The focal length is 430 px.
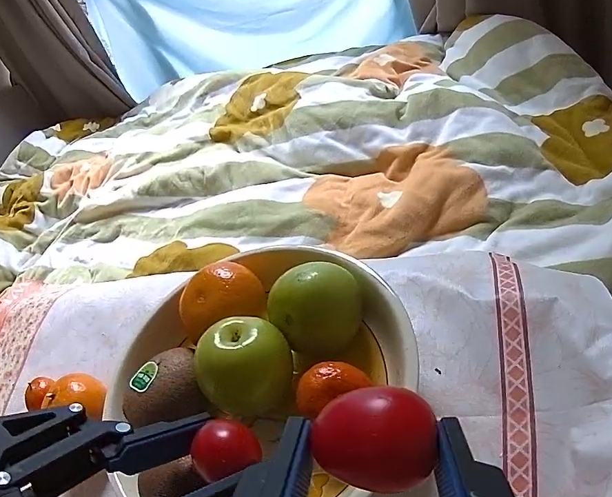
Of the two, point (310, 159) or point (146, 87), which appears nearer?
point (310, 159)

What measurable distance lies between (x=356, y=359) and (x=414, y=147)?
51.5 centimetres

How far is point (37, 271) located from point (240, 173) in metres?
0.60

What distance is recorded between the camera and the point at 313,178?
71.3 centimetres

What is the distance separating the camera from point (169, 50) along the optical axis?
145.0 centimetres

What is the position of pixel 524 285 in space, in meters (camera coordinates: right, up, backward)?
(0.133, -0.019, -0.235)

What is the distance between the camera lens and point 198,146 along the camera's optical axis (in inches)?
37.60

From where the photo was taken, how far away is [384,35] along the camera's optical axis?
125.7cm

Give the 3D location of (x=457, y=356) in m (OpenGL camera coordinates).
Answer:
(0.085, -0.060, -0.223)

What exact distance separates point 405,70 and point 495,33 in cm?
23.1

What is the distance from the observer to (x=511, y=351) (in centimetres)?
21.0

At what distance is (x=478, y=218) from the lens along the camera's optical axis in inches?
20.97

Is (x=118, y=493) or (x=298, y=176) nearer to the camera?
(x=118, y=493)

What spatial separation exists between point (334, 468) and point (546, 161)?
0.60m

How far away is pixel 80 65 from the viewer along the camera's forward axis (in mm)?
1330

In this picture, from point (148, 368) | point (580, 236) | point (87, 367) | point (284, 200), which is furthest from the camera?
point (284, 200)

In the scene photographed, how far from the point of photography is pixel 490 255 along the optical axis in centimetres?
29.6

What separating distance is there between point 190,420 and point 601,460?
194 mm

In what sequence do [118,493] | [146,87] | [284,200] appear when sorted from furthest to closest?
[146,87]
[284,200]
[118,493]

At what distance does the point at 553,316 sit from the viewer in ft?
0.69

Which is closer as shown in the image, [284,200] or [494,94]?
[284,200]

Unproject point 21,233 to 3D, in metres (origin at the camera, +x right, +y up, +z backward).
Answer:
(-0.820, 0.083, -1.013)

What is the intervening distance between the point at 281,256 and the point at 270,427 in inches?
4.37
